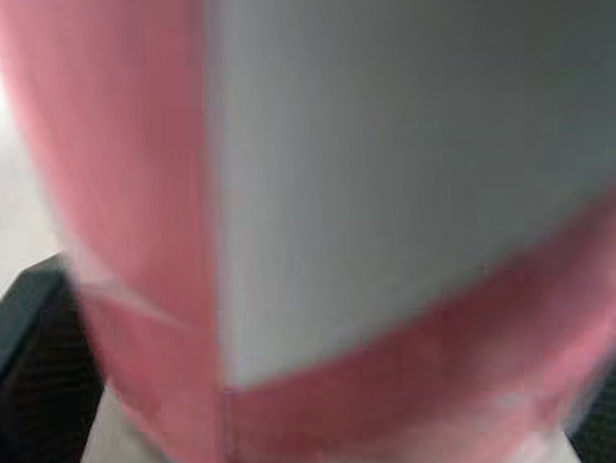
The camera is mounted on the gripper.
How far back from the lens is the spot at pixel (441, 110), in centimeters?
6.3 cm
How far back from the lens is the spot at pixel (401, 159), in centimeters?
6.3 cm
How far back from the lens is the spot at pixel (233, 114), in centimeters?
6.2 cm
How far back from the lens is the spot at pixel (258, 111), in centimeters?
6.1 cm
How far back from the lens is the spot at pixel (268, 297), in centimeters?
6.6 cm
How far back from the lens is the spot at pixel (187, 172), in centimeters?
6.6 cm
